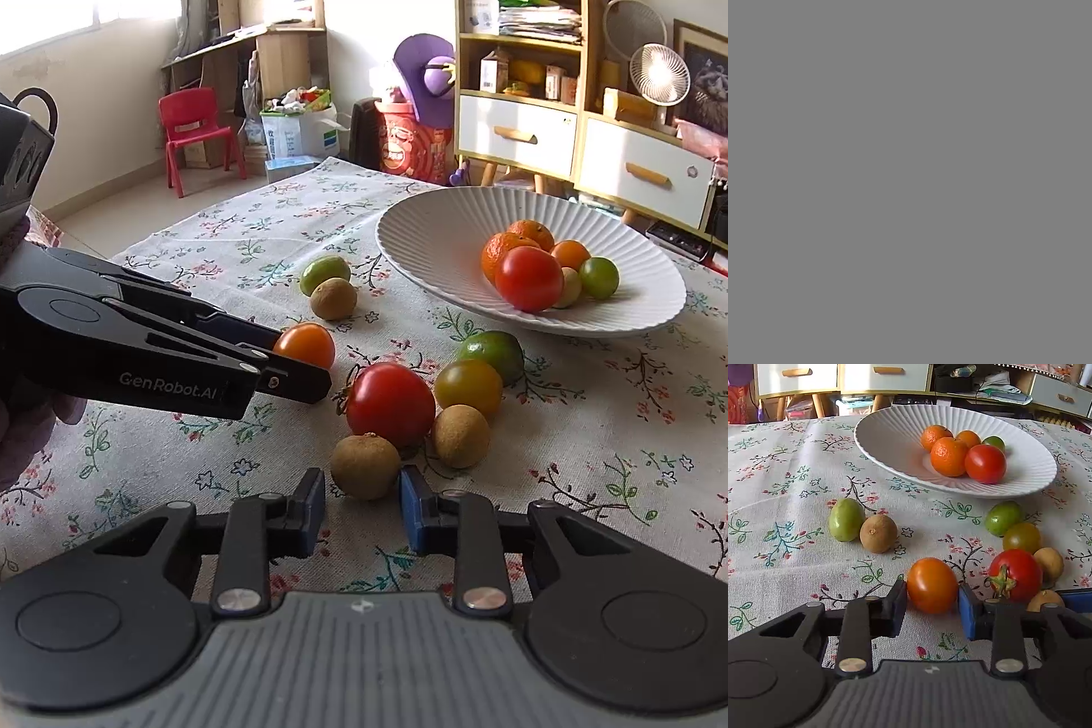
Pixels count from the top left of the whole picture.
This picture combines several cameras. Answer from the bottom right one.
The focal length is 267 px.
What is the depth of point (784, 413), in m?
0.996
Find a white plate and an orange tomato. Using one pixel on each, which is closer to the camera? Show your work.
White plate: pixel (882, 440), depth ~ 26.0 cm
Orange tomato: pixel (931, 584), depth ~ 14.6 cm
Comparison: 14.6 < 26.0
Closer: orange tomato
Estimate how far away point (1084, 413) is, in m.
1.295
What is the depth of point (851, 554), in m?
0.183
